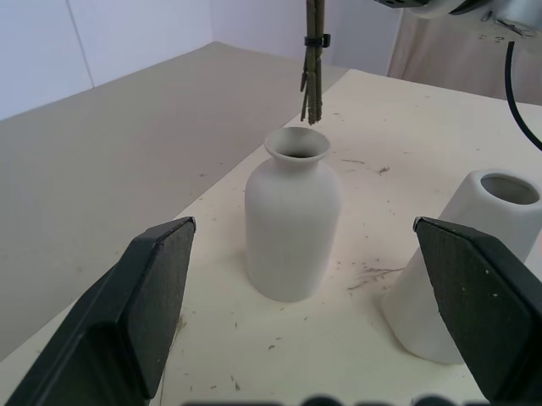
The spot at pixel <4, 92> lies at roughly 51 centimetres from the camera.
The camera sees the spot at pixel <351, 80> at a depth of 71 centimetres.
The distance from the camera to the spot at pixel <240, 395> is 23 centimetres.
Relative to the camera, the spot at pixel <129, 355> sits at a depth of 6 centimetres.
